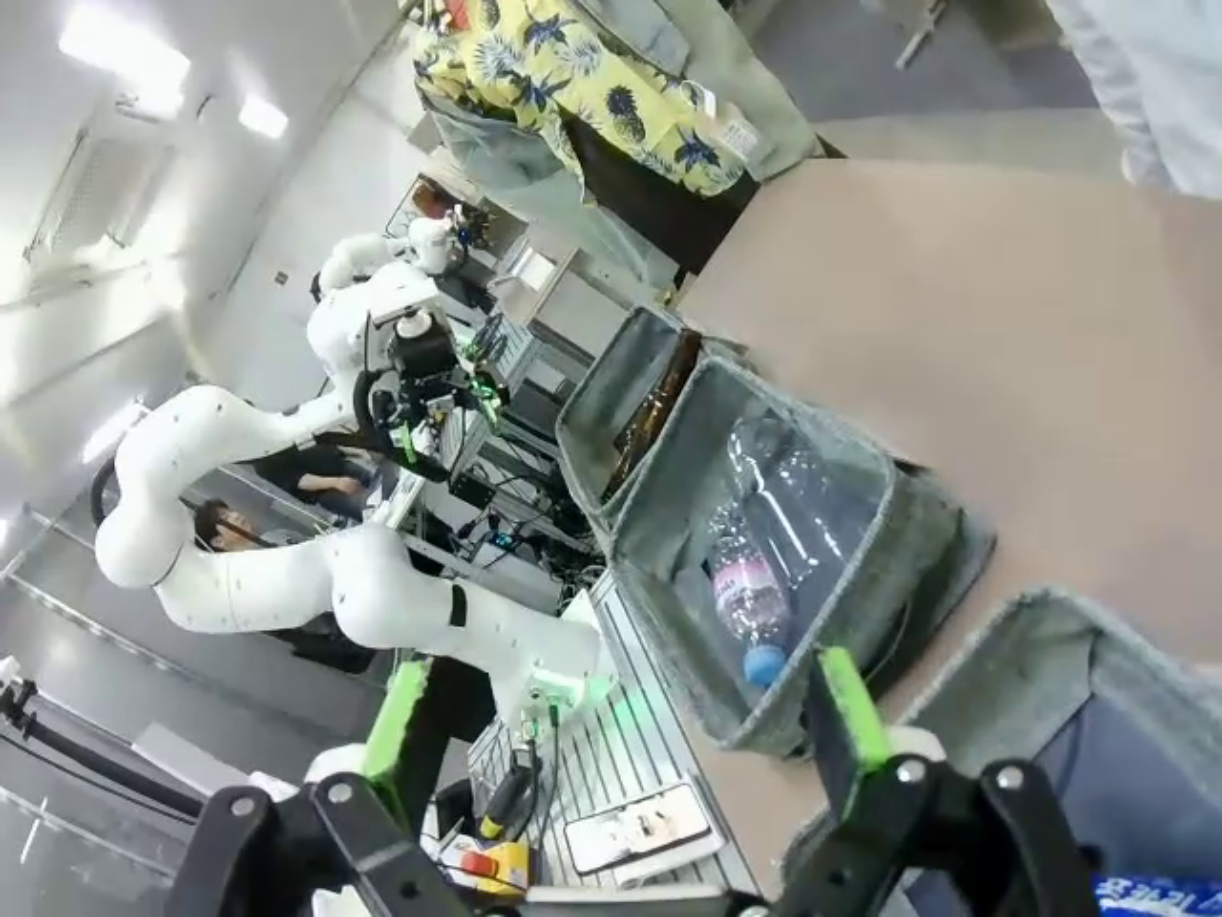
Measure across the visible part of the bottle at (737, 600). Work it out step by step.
True span ≈ 5.2 cm
Edges: (716, 610), (776, 584)
Apparent span = √((776 − 716)² + (610 − 584)²) = 65 px
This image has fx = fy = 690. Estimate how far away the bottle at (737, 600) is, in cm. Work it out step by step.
Depth = focal length × true span ÷ apparent span = 690 × 5.2 ÷ 65 = 55.2 cm
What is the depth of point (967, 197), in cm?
57.1
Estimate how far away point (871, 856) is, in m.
0.076
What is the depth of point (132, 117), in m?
2.305
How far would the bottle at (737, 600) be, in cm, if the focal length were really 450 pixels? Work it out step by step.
Depth = focal length × true span ÷ apparent span = 450 × 5.2 ÷ 65 = 36.0 cm
